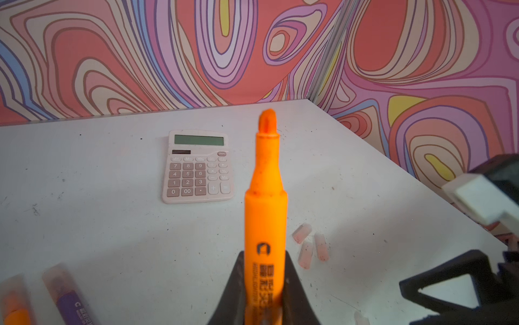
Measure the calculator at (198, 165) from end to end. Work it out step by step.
True span ≈ 11.8 cm
Edge pixels: (165, 167), (230, 164)
Apparent span = √((230 - 165)² + (167 - 164)²) = 65 px
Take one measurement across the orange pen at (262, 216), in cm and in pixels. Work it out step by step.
True span ≈ 1.5 cm
Edge pixels: (245, 216), (286, 217)
Apparent span = √((286 - 245)² + (217 - 216)²) = 41 px
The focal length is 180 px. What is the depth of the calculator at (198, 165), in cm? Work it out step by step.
Distance = focal length × true span / apparent span = 180 × 11.8 / 65 = 32.7 cm
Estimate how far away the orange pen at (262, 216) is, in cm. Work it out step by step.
Distance = focal length × true span / apparent span = 180 × 1.5 / 41 = 6.6 cm
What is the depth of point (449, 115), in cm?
51.4
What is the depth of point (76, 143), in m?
0.34
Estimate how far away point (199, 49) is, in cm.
48.0
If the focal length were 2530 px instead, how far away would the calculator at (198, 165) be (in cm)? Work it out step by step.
Distance = focal length × true span / apparent span = 2530 × 11.8 / 65 = 459.3 cm
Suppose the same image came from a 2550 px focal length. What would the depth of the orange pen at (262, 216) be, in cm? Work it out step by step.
Distance = focal length × true span / apparent span = 2550 × 1.5 / 41 = 93.3 cm
